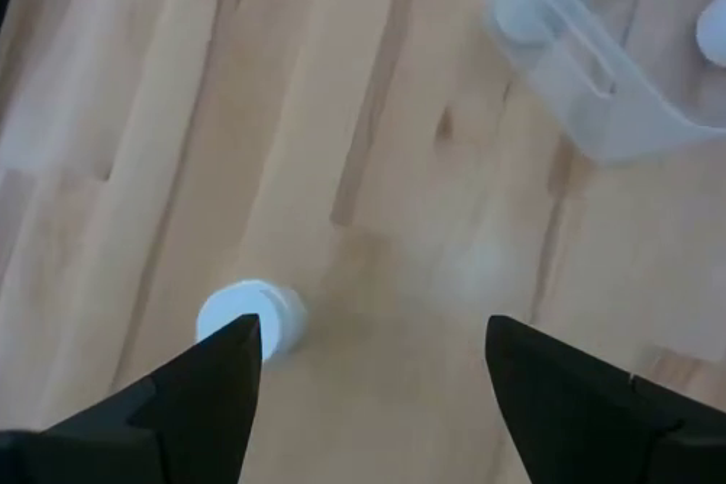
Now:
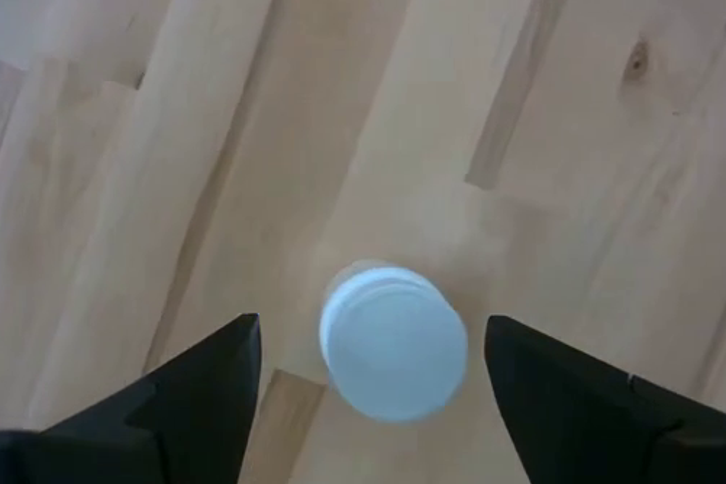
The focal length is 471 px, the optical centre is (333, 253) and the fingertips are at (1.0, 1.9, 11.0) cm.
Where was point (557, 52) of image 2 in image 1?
[387, 126]
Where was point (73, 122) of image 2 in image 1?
[65, 206]
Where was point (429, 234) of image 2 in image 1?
[304, 261]
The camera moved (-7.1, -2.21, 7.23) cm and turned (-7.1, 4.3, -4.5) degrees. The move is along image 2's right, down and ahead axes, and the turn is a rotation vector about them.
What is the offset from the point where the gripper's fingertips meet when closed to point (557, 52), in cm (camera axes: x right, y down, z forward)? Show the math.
In image 1: (387, 126)
Lens distortion: small
Without the rotation = (387, 126) rotated by (7.1, -4.3, 4.5) degrees = (365, 66)
Shift in x = 365 - 557 = -192 px
Pixels from centre = 365 - 333 = 32 px
Depth = (focal length * move right - pixels from centre * move ahead) / shift = (471 * (-7.1) - 32 * 7.23) / (-192) = (-3344.1 - 231.36) / (-192) = -3575.46 / (-192) = 18.6 cm
Right of the camera ≈ 9.0 cm
Down from the camera ≈ -8.0 cm
From the fingertips = (right, down, depth) - fingertips = (9.0, -8.0, 18.6) - (1.0, 1.9, 11.0) = (8.0, -9.9, 7.6) cm
Between the fingers? no
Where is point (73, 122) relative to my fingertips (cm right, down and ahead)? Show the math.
In image 1: (65, 206)
Lens distortion: small
Without the rotation = (65, 206) rotated by (7.1, -4.3, 4.5) degrees = (16, 118)
Shift in x = 16 - 73 = -57 px
Pixels from centre = 16 - 333 = -317 px
Depth = (focal length * move right - pixels from centre * move ahead) / shift = (471 * (-7.1) - (-317) * 7.23) / (-57) = (-3344.1 - (-2291.91)) / (-57) = -1052.19 / (-57) = 18.5 cm
Right of the camera ≈ -10.4 cm
Down from the camera ≈ -5.2 cm
From the fingertips = (right, down, depth) - fingertips = (-10.4, -5.2, 18.5) - (1.0, 1.9, 11.0) = (-11.4, -7.1, 7.5) cm
Between the fingers? no
